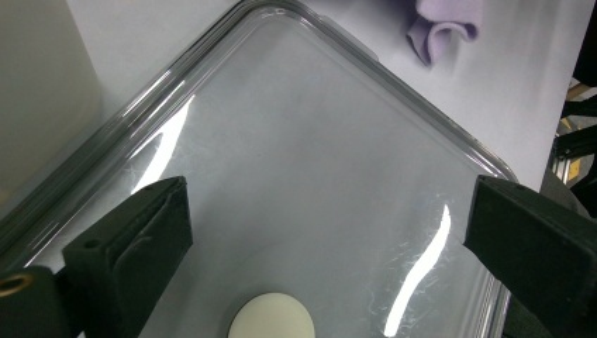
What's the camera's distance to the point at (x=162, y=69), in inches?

5.5

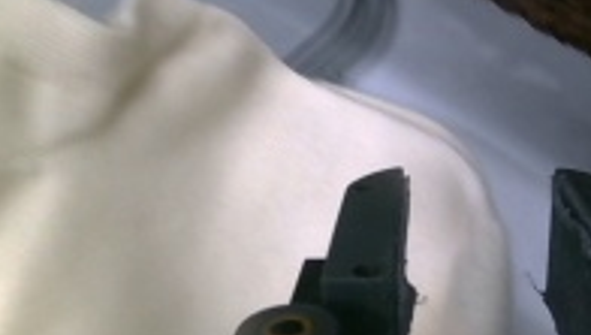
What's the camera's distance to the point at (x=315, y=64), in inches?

6.8

